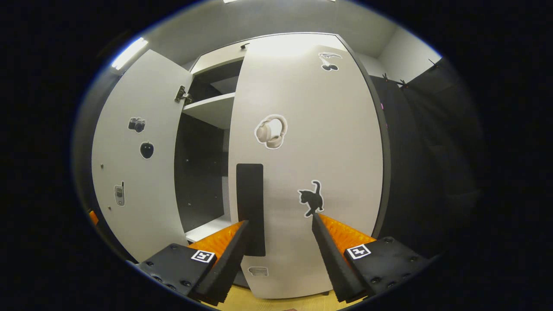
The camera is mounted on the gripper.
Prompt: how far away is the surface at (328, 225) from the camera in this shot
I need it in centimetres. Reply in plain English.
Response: Approximately 11.7 centimeters.

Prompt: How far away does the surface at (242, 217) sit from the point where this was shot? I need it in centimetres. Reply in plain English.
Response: The surface at (242, 217) sits about 16.0 centimeters away.

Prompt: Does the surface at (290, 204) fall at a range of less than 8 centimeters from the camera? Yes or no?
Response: no

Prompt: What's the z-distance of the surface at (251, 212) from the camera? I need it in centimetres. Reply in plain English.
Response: Close to 16.1 centimeters.

